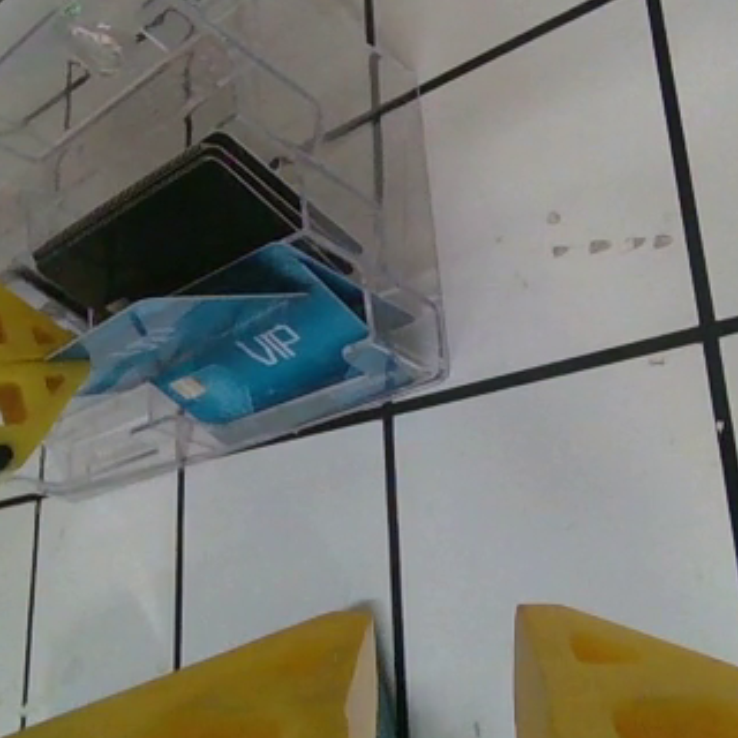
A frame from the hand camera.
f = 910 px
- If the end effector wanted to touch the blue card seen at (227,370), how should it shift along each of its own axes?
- left by 6.2 centimeters / down by 6.4 centimeters / forward by 17.2 centimeters
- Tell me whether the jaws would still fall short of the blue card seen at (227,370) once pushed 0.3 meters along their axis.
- no
